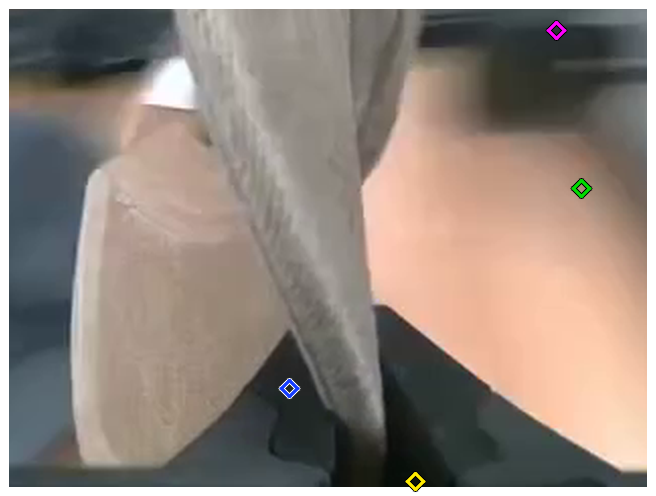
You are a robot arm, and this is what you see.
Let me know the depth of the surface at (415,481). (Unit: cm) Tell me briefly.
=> Roughly 7.3 centimetres from the viewpoint.
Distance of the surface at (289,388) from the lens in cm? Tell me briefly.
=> 7.6 centimetres from the camera.
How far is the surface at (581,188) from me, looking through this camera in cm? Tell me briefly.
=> Its depth is about 43.8 centimetres.
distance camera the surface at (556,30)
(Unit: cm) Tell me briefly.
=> The depth is 39.4 centimetres.
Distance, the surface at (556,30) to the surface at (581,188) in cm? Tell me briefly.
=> They're about 10.4 centimetres apart.
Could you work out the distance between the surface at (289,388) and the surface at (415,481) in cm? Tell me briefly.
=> ~1.7 centimetres
